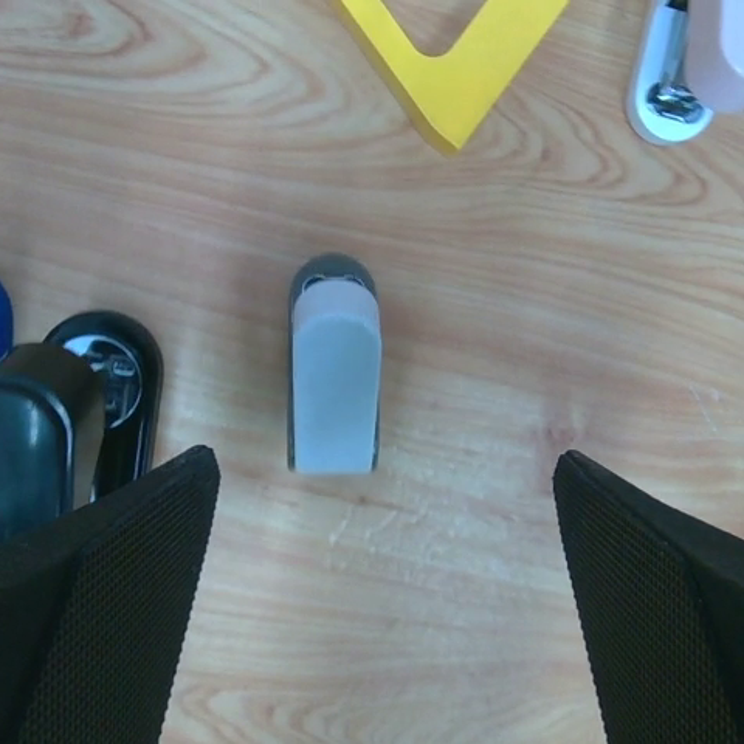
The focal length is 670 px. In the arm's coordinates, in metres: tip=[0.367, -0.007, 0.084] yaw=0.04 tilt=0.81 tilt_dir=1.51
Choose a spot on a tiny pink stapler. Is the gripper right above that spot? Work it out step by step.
Tiny pink stapler: pixel (719, 42)
Where the gripper would land: (372, 439)
Error right in the picture ~ 0.089 m
Error up in the picture ~ 0.107 m
Picture right, in the arm's axes = (cos(yaw), sin(yaw)) = (cos(0.04), sin(0.04)) = (0.999, 0.040)
Picture up, in the arm's axes = (-sin(yaw), cos(yaw)) = (-0.040, 0.999)
Move = error right * picture right + error up * picture up = 0.089 * (0.999, 0.040) + 0.107 * (-0.040, 0.999) = (0.085, 0.110) m
New position = tip + move = (0.367, -0.007) + (0.085, 0.110) = (0.452, 0.103) m
Length of the move = sqrt(0.085**2 + 0.110**2) = 0.139 m
Lined up (within 0.02 m)? 0.139 >= 0.02, so no
